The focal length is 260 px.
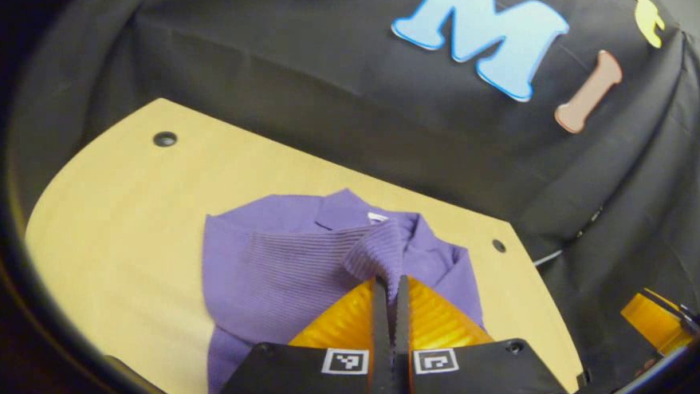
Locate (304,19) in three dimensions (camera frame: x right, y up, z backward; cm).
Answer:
(-12.7, 45.9, -45.4)

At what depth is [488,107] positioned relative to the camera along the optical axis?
0.548 metres

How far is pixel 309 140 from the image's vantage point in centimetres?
65.3

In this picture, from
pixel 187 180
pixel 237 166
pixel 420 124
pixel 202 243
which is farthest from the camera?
pixel 420 124

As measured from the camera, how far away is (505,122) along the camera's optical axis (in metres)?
0.568

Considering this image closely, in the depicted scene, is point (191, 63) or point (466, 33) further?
point (191, 63)

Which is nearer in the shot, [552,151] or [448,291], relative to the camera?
[448,291]

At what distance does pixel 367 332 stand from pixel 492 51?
2.212 feet

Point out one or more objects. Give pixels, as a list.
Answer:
- purple sleeve (379, 250)
- table (119, 227)

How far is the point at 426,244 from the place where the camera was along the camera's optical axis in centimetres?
53.5

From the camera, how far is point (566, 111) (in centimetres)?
50.5

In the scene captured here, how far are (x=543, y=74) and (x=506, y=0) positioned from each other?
0.255m

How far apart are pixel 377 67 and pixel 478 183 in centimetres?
48.8

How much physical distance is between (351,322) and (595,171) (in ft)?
3.416

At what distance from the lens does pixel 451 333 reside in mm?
82

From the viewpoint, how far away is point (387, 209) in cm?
60.1

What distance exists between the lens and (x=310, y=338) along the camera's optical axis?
87 millimetres

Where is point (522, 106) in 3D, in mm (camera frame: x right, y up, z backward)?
(460, 270, -530)
